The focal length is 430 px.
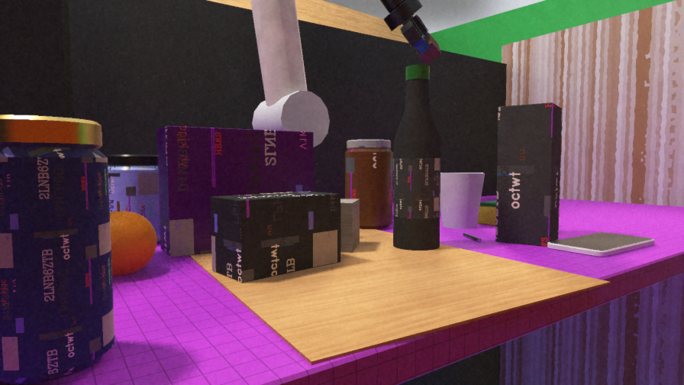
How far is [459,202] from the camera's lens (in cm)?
71.5

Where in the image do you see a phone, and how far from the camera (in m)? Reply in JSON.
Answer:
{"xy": [601, 244], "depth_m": 0.541}

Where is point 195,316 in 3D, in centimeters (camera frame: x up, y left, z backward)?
(-9.0, 10.6, -31.1)

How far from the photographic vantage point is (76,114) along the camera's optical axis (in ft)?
2.526

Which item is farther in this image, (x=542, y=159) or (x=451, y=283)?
(x=542, y=159)

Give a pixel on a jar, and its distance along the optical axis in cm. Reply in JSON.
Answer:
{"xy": [370, 180], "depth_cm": 69.9}

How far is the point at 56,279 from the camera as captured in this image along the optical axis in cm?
21.3

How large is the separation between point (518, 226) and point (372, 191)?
229 millimetres

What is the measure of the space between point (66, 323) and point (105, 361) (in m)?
0.037

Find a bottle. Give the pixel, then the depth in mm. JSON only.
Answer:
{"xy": [417, 169], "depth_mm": 528}

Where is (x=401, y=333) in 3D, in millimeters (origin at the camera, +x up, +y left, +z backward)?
(-90, -38, -274)

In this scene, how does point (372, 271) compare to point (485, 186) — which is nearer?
point (372, 271)

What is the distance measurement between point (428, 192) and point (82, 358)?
0.401m

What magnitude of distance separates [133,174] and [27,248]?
37.6 cm

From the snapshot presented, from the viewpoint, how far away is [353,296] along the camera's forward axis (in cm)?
35.2

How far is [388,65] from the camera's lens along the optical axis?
3.845ft

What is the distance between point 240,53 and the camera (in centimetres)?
93.5

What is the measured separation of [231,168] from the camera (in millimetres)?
531

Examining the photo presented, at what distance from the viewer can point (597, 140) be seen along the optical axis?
1236mm

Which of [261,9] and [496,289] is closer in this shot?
[496,289]

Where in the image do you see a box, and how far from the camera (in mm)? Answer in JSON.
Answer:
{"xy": [221, 173], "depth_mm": 525}
